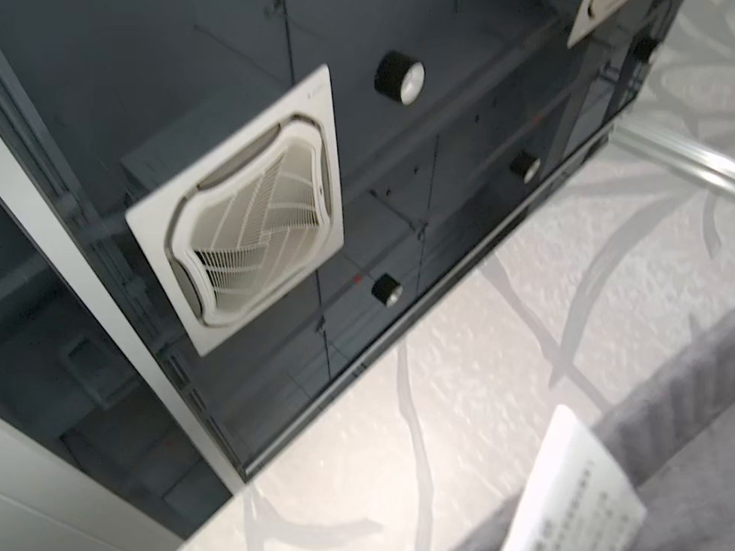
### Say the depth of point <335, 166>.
roughly 90.7in

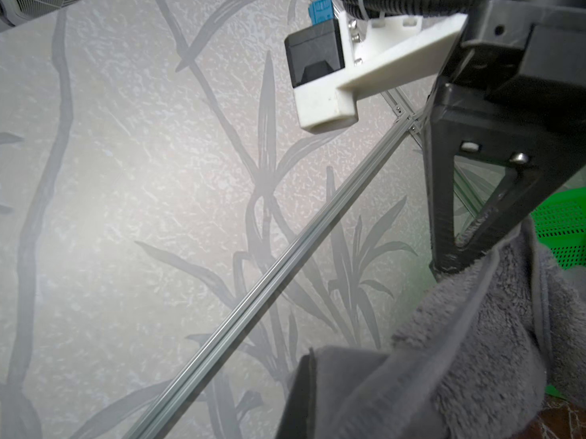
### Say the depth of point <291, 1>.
roughly 25.4in

